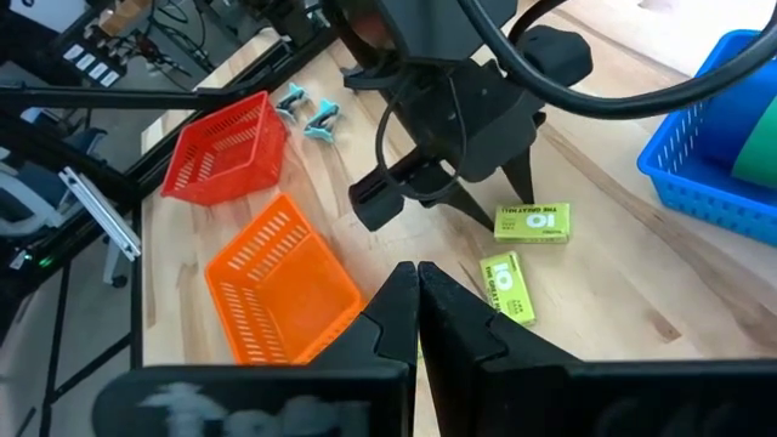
Going by the image alone, is the green tape roll at (754, 170) on the right or the left of the yellow-green box at (529, 223)?
right

If the fingers spread to 4 cm, is the yellow-green box at (529, 223) narrow enough for them? Return a boolean.
true

Compared to the blue basket at (697, 187), does the yellow-green box at (529, 223) lie to the left or the right in this wrist-camera image?
left

